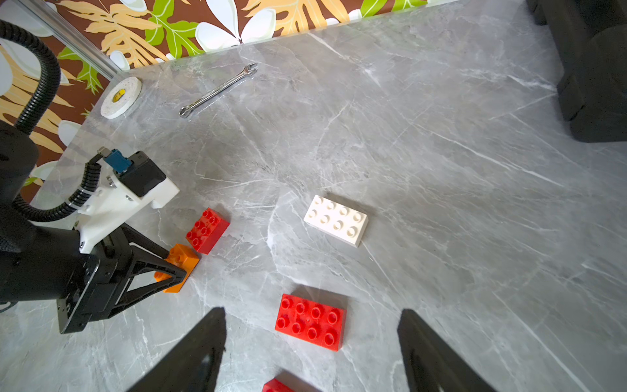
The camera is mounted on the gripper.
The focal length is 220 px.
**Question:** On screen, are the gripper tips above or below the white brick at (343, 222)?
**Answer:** below

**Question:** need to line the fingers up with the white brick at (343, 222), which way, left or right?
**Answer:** right

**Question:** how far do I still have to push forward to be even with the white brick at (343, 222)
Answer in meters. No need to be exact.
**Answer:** 0.13 meters

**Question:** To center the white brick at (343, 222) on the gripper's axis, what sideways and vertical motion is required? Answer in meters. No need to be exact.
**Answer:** right by 0.03 meters and down by 0.04 meters

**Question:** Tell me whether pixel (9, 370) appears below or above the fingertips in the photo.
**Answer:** below

